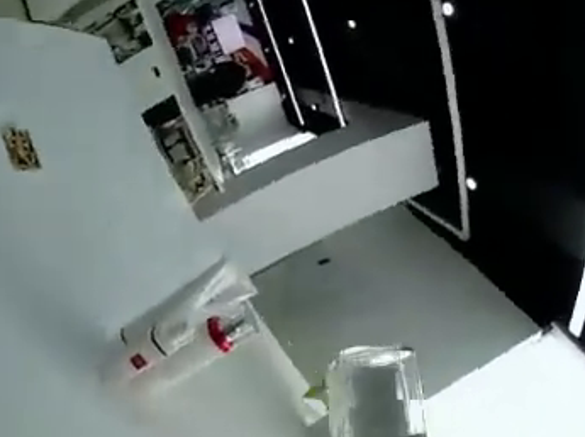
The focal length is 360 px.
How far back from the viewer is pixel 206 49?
4414 millimetres

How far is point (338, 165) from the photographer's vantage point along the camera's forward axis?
285.4 cm

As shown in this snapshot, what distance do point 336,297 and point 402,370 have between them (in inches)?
128.15

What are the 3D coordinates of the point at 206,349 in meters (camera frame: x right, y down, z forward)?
(-0.100, 0.136, 0.368)

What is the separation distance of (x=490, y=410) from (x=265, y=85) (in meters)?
6.331

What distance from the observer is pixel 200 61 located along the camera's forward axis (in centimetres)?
446.7

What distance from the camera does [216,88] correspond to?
159.26 inches

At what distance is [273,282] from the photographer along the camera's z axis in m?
3.663

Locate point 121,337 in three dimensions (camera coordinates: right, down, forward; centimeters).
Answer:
(-19.2, 11.2, 34.4)

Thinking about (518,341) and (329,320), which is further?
(329,320)

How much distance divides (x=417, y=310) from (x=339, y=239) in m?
1.289

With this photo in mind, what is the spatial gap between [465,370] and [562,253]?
1.211 m

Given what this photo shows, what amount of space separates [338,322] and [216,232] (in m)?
1.308

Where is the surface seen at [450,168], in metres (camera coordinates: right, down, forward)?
(1.401, -0.512, 3.064)

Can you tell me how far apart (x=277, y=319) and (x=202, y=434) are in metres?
2.898

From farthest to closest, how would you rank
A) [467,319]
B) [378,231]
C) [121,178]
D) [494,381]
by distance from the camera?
[378,231] → [467,319] → [494,381] → [121,178]

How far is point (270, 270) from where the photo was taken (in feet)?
12.522

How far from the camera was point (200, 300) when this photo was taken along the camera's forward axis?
0.353 m

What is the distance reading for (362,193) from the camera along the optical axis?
301.4 centimetres

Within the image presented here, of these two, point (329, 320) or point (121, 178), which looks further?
point (329, 320)

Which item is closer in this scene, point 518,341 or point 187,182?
point 518,341

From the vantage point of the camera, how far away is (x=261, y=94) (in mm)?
6572

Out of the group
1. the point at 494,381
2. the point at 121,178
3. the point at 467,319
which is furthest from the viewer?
the point at 467,319
